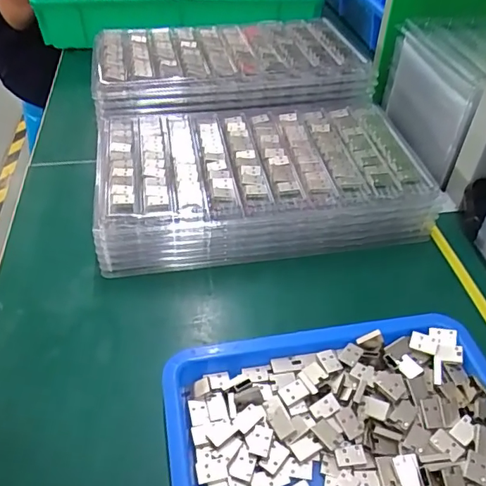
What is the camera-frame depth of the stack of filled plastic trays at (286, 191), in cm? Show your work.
Opposite edges: (92, 222), (436, 182)
Actual size across the line of sight ≈ 33.3 cm
Size in the image = sqrt((436 - 92)^2 + (222 - 182)^2) = 346 px
Focal length ≈ 490 px
Distance = focal length * actual size / size in the image = 490 * 33.3 / 346 = 47.2 cm
